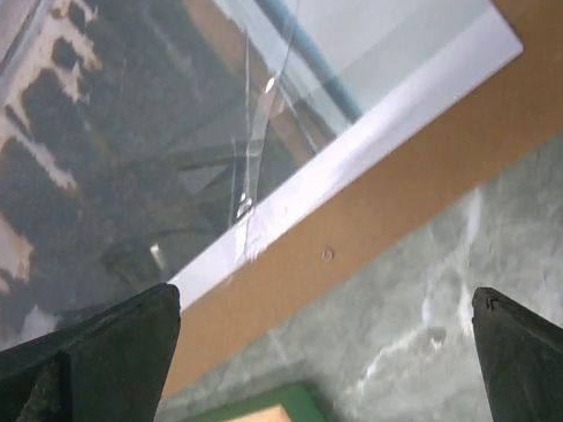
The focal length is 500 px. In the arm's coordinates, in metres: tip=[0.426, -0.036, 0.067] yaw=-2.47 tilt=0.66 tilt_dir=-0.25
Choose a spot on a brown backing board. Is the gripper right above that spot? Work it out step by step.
Brown backing board: pixel (558, 79)
Spot straight below the gripper: (385, 239)
Offset right in the image ~ 0.054 m
Offset up in the image ~ 0.060 m
Image right, in the arm's axes = (cos(yaw), sin(yaw)) = (cos(-2.47), sin(-2.47)) = (-0.783, -0.622)
Image up, in the arm's axes = (-sin(yaw), cos(yaw)) = (0.622, -0.783)
Move = offset right * image right + offset up * image up = 0.054 * (-0.783, -0.622) + 0.060 * (0.622, -0.783) = (-0.005, -0.081) m
New position = tip + move = (0.426, -0.036) + (-0.005, -0.081) = (0.421, -0.117) m
Length of the move = sqrt((-0.005)**2 + (-0.081)**2) = 0.081 m
Lined up (within 0.02 m)? 0.081 >= 0.02, so no
